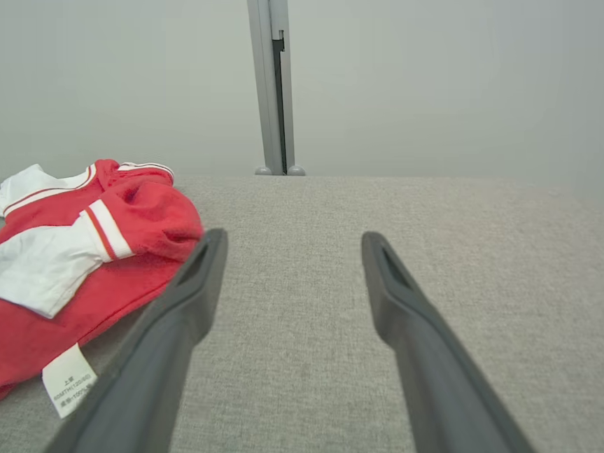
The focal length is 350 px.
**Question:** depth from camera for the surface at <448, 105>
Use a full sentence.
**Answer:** The range from the camera to the surface at <448, 105> is 61.9 cm.

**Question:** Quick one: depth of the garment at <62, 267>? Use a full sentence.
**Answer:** The garment at <62, 267> has a depth from the camera of 19.7 cm.

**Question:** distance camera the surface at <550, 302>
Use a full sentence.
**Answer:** The surface at <550, 302> lies at roughly 23.9 cm from the camera.

